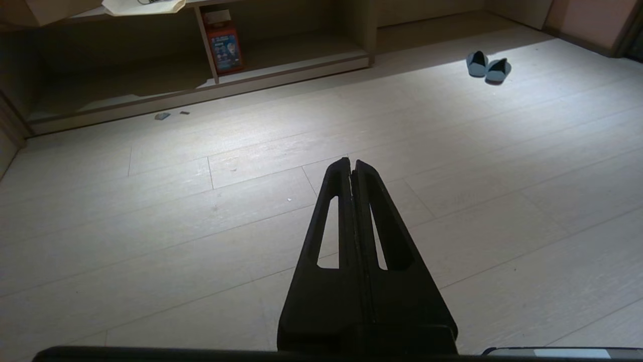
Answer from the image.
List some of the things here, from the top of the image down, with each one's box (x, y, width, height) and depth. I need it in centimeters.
1. wooden shelf unit: [0, 0, 373, 134]; 172.5 cm
2. red box: [204, 16, 40, 58]; 151.4 cm
3. gray slipper: [467, 51, 21, 26]; 171.6 cm
4. gray slipper: [485, 58, 26, 26]; 164.8 cm

